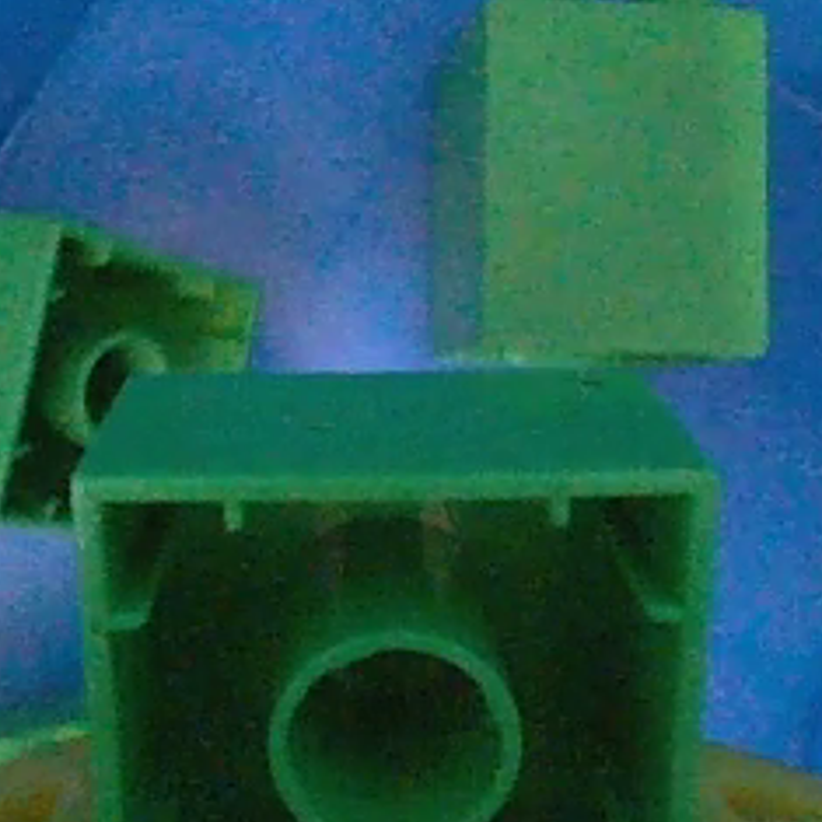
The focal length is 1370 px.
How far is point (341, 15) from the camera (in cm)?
17.6
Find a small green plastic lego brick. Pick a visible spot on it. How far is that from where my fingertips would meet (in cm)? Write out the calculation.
Where the fingertips would meet: pixel (389, 806), depth: about 9.3 cm
Small green plastic lego brick: pixel (400, 606), depth: about 7.2 cm
Forward = object depth - fingertip depth = 7.2 - 9.3 = -2.1 cm
Right of the fingertips: about 0.0 cm
Down from the fingertips: about -1.8 cm
Total distance = sqrt(forward^2 + right^2 + down^2) = sqrt((-2.1)^2 + 0.0^2 + (-1.8)^2) = 2.8 cm
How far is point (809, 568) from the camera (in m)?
0.18
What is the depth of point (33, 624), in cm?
16.5
